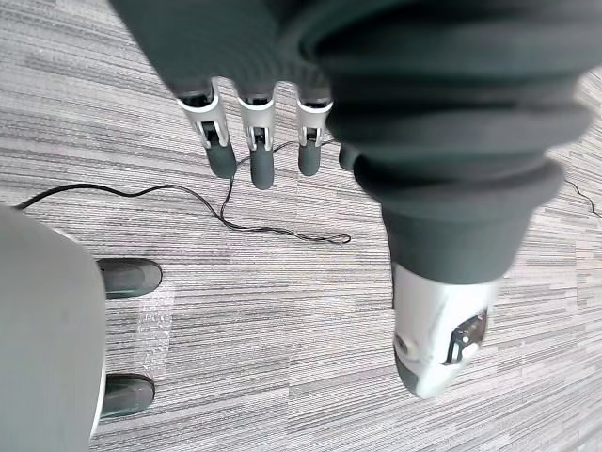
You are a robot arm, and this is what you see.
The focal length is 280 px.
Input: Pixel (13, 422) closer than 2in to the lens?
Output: no
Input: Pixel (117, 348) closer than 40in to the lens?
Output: yes
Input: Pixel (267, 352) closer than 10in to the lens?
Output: no
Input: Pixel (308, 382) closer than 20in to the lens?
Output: no
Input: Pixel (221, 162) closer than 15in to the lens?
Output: yes
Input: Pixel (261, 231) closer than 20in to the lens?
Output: no
